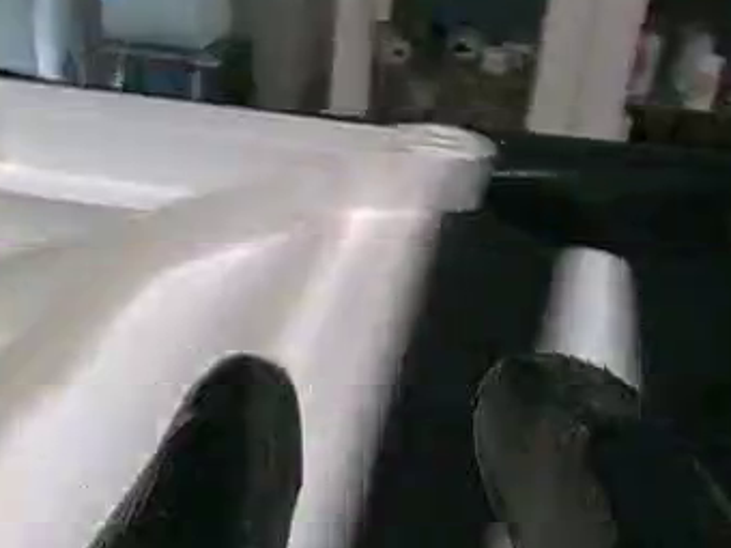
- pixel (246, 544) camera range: 7.0 cm.
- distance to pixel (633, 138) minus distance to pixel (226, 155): 72.1 cm.
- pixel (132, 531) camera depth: 7.1 cm.
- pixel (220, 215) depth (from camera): 34.8 cm.
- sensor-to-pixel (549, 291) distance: 34.7 cm.
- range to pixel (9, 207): 36.9 cm.
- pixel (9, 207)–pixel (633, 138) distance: 94.0 cm.
